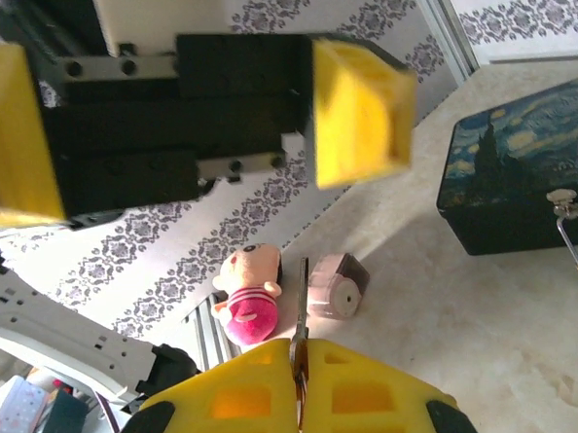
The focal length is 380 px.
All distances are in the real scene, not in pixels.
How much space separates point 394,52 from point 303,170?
0.304m

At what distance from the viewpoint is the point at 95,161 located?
0.152 metres

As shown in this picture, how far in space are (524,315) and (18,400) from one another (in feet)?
2.800

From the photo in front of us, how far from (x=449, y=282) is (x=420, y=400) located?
43.1 centimetres

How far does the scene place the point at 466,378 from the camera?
1.203 feet

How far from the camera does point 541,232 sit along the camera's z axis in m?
0.391

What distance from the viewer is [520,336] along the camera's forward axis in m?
0.362

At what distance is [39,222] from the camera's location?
11.1 cm

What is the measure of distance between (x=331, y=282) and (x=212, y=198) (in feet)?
1.131

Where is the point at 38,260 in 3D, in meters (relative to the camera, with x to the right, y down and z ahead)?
(-0.452, 0.079, 0.689)

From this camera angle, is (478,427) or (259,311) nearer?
(478,427)

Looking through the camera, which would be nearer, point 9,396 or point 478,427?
point 478,427

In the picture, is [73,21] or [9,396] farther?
[9,396]

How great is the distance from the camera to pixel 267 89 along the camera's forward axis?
0.544 ft

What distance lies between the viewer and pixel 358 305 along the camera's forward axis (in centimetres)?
52.4

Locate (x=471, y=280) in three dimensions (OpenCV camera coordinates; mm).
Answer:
(211, 74, 439)

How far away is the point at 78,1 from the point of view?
190 mm

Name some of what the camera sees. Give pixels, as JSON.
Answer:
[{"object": "key", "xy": [302, 309]}]
